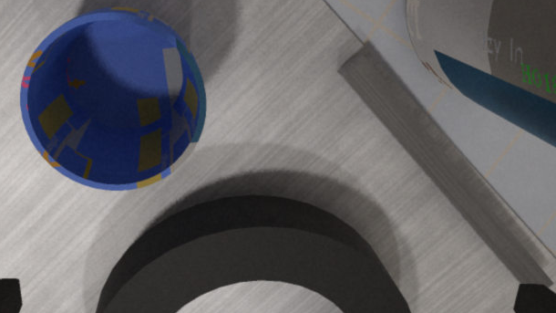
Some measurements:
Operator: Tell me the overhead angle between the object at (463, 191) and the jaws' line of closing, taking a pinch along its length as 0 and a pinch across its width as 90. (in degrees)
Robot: 47
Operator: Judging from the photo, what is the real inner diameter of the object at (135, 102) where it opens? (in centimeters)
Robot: 4.3
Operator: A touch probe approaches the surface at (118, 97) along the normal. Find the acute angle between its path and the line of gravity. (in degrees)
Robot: 0
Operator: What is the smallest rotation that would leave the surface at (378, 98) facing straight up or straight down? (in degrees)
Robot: 0
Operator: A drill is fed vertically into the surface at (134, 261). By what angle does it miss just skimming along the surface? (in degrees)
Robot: 0
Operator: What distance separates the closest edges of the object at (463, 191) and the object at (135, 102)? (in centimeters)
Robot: 4.7
